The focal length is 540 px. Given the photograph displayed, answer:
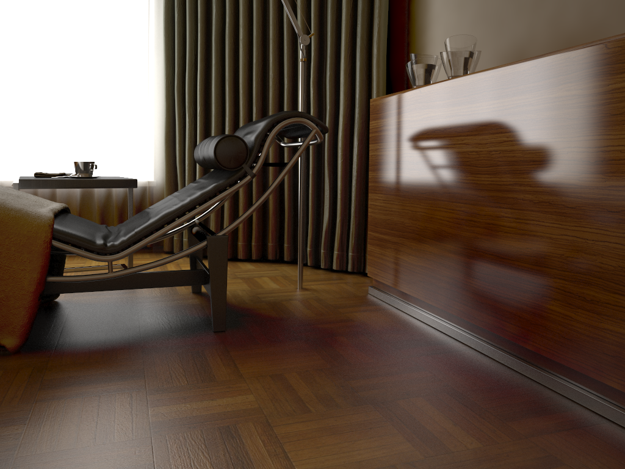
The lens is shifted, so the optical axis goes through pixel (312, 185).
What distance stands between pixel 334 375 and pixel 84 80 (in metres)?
2.74

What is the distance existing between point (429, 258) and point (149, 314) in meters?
1.10

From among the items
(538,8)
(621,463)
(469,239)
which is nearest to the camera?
(621,463)

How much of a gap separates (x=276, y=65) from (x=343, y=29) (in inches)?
18.7

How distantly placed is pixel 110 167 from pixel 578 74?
2.95 m

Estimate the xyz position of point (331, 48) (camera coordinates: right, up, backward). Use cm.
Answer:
(10, 76, -299)

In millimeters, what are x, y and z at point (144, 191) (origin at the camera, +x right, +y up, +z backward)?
(-1121, -37, -3609)

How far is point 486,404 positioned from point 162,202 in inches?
59.4

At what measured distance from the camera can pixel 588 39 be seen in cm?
185

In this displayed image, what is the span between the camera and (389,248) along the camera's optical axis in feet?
7.51

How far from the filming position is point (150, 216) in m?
2.03

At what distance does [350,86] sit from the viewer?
2957 millimetres

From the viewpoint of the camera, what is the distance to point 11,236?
66.0 inches

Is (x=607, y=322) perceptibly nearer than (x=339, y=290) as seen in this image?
Yes

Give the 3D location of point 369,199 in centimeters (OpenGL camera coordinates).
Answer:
(26, -6, -247)

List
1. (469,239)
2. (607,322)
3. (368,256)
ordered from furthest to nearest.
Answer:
(368,256)
(469,239)
(607,322)

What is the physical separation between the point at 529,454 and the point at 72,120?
3173mm

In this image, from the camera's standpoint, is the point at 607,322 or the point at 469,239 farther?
the point at 469,239

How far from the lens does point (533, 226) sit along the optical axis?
148 cm

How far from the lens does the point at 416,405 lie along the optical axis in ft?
4.39

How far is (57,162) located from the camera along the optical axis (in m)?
3.40

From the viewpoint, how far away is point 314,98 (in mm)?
3056
